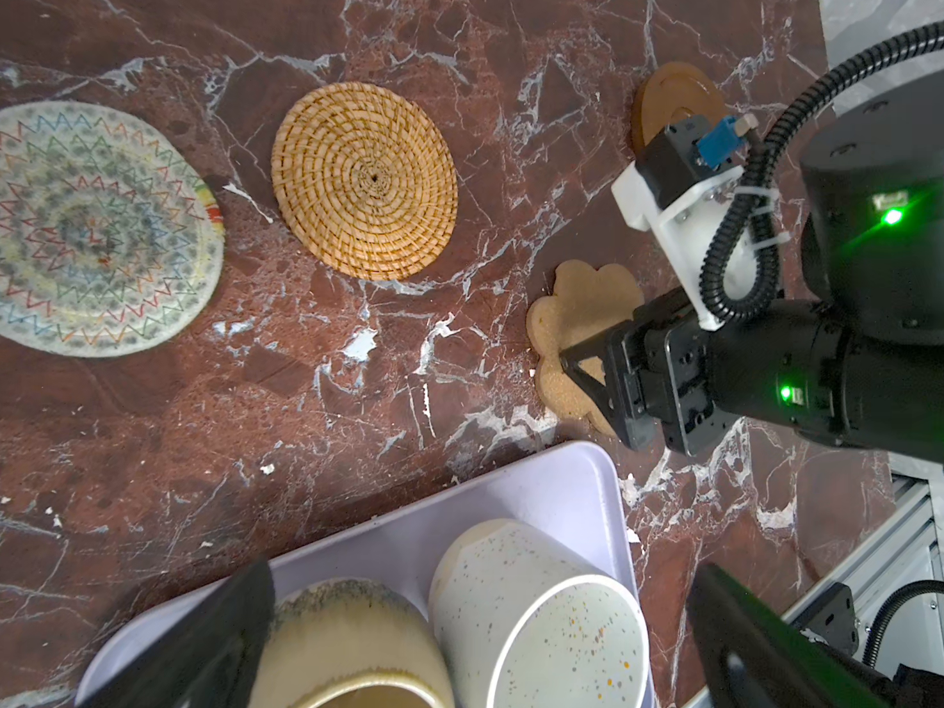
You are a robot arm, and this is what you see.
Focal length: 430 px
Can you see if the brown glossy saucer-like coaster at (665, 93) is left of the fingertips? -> no
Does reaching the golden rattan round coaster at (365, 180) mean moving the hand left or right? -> left
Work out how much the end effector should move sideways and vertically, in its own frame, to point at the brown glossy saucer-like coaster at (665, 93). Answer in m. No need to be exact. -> right by 0.15 m; up by 0.10 m
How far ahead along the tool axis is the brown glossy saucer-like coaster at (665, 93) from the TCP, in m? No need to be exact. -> about 0.33 m
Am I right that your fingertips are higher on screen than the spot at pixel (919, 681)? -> yes
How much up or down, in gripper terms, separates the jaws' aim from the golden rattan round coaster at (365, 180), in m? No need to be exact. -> up by 0.05 m
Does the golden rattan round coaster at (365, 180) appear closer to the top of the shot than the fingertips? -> yes
